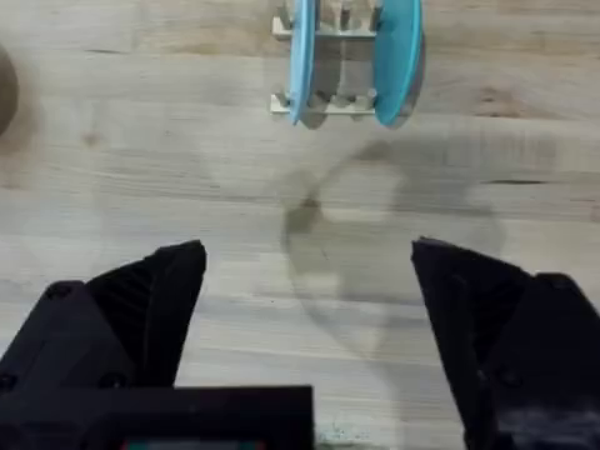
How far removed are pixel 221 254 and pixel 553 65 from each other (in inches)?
13.74

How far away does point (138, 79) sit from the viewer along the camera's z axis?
43.3 centimetres

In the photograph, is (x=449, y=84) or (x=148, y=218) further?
(x=148, y=218)

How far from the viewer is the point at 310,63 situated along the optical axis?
0.310 metres

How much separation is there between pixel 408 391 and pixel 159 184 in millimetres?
312

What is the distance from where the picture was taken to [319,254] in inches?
17.13

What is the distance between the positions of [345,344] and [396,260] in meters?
0.095

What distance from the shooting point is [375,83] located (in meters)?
0.395

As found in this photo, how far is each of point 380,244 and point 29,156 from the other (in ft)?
1.152

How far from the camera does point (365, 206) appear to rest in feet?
1.403

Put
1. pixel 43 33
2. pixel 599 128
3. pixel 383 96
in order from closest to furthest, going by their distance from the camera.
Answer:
pixel 383 96 → pixel 599 128 → pixel 43 33

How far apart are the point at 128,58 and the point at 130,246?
18.0 centimetres

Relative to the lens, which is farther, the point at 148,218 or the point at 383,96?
the point at 148,218

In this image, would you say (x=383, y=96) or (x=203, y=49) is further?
(x=203, y=49)

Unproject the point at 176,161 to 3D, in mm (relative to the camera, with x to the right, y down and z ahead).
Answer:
(-117, -60, 437)

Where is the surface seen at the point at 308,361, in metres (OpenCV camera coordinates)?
(0.008, 0.133, 0.446)

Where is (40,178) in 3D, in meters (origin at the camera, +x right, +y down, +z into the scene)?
(-0.253, -0.046, 0.449)

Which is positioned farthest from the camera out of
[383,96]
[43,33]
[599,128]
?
[43,33]

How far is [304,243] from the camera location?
0.435 meters

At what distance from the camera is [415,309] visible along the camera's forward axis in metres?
0.433

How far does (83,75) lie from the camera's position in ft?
1.434

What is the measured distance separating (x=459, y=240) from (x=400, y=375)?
0.462 feet

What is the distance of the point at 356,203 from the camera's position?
428mm
